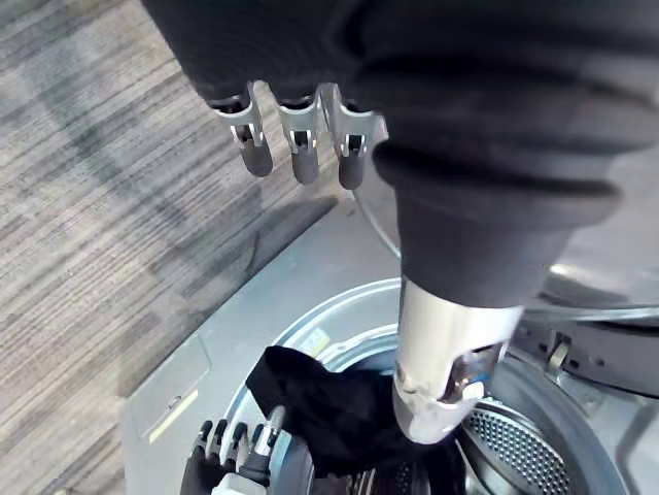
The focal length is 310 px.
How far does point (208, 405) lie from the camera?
1.394ft

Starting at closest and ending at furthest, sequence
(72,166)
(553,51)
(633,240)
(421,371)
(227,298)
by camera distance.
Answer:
(553,51), (421,371), (633,240), (72,166), (227,298)

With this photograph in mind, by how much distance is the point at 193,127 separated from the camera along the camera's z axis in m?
0.45

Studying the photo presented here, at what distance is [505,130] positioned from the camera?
43mm

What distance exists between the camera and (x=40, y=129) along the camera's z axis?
363mm

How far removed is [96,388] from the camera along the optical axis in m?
0.51

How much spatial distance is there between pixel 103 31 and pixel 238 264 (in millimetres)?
360

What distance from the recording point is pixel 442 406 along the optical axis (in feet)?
0.37

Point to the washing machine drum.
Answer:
(536,443)

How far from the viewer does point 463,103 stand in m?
0.04

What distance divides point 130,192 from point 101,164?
1.81 inches

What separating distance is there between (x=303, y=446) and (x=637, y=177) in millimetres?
376

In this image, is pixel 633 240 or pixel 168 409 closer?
pixel 633 240

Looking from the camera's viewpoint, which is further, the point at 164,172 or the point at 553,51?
the point at 164,172

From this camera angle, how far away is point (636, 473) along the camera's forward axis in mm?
225

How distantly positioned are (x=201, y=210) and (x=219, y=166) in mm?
76

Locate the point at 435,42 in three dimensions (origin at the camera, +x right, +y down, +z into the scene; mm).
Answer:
(12, -27, 39)

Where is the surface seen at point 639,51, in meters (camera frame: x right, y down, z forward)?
(0.035, -0.024, 0.035)
